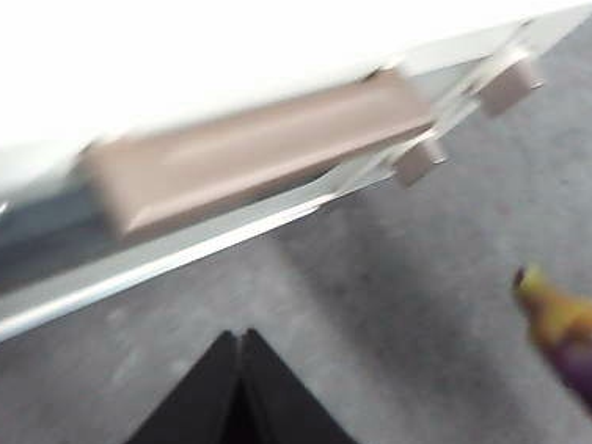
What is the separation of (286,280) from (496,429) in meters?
0.165

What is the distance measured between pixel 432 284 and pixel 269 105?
0.302 meters

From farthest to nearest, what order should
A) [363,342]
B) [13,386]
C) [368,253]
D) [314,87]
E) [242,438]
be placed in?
1. [368,253]
2. [363,342]
3. [13,386]
4. [314,87]
5. [242,438]

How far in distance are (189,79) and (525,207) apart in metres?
0.448

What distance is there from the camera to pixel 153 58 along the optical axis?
0.194 metres

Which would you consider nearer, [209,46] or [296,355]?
[209,46]

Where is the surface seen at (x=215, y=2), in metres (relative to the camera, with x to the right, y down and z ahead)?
(-0.025, -0.068, 0.216)

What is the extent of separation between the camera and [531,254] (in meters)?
0.569

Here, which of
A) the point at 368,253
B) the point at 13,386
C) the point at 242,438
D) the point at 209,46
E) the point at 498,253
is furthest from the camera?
the point at 498,253

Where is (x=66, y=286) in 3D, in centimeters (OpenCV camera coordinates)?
(-10.4, 2.9, 32.0)

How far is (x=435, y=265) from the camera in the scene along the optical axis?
0.513m

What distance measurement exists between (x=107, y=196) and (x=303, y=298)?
26.3 centimetres

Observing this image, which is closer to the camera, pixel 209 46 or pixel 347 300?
pixel 209 46

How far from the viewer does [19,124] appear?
0.169 m

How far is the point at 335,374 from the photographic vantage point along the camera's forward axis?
0.430 metres

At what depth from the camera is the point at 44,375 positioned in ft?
1.134

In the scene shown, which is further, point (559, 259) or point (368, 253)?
point (559, 259)

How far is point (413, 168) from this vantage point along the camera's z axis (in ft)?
1.408

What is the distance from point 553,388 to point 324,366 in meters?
0.182

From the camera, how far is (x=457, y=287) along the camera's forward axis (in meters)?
0.513

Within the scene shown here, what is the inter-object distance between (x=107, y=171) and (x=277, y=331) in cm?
24.7

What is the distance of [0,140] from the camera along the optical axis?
0.547ft

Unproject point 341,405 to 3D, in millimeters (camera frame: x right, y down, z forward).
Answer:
(26, 106, 422)
